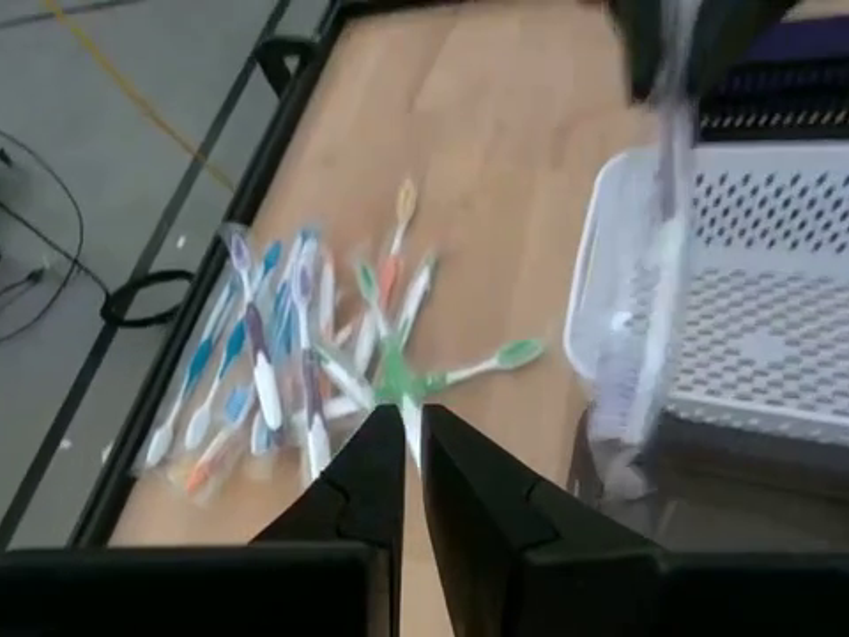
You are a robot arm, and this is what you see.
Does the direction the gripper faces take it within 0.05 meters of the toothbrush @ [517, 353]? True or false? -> false
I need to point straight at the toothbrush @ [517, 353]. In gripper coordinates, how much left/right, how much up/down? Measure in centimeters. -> right by 9.8 centimeters and down by 9.1 centimeters
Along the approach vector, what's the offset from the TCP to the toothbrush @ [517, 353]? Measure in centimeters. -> 25.1 centimeters
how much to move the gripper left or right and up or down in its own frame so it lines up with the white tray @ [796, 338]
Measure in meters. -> right by 0.241 meters and down by 0.062 meters
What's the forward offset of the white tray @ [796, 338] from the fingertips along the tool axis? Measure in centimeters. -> 20.3 centimeters
